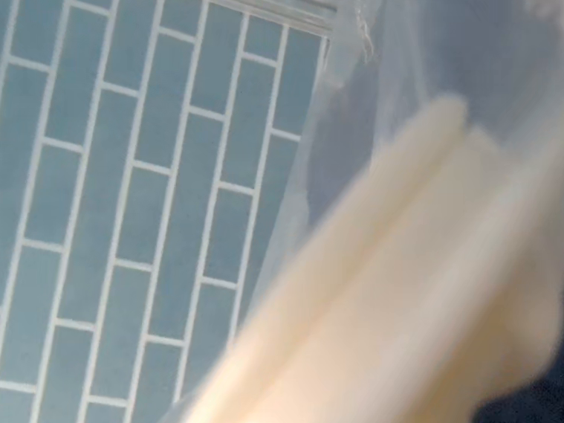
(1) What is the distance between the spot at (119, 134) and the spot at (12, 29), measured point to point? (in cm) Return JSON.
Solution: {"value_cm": 12.4}
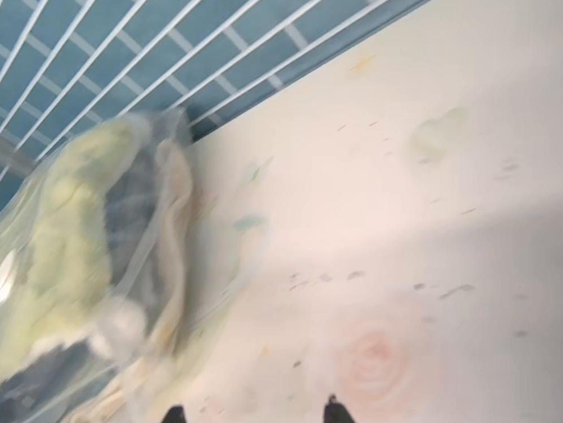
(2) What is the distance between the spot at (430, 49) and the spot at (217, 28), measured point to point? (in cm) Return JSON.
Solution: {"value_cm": 25.8}
